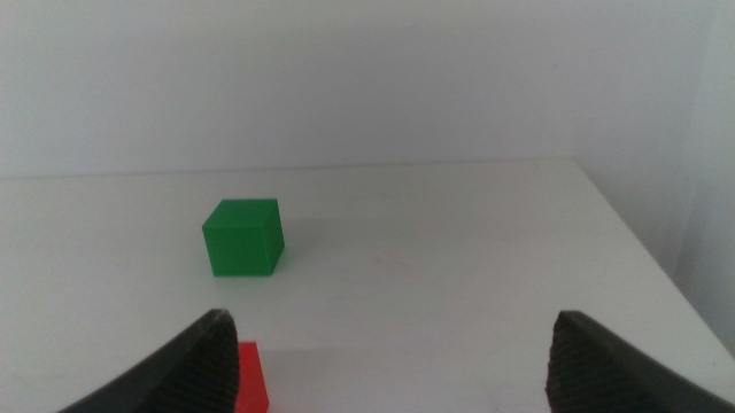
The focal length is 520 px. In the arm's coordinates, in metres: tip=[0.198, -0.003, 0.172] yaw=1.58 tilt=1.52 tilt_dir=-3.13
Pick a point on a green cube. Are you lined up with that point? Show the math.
Green cube: pixel (244, 233)
Where the gripper would land, going straight down: below the picture
Offset right in the picture ≈ -0.113 m
Offset up in the picture ≈ 0.286 m
Picture right, in the arm's axes = (cos(yaw), sin(yaw)) = (cos(1.58), sin(1.58)) = (-0.009, 1.000)
Picture up, in the arm's axes = (-sin(yaw), cos(yaw)) = (-1.000, -0.009)
Move = offset right × picture right + offset up × picture up = -0.113 × (-0.009, 1.000) + 0.286 × (-1.000, -0.009) = (-0.285, -0.116) m
New position = tip + move = (0.198, -0.003) + (-0.285, -0.116) = (-0.087, -0.119) m
Distance to move = √((-0.285)² + (-0.116)²) = 0.308 m
Lined up (within 0.02 m)? 0.308 ≥ 0.02, so no
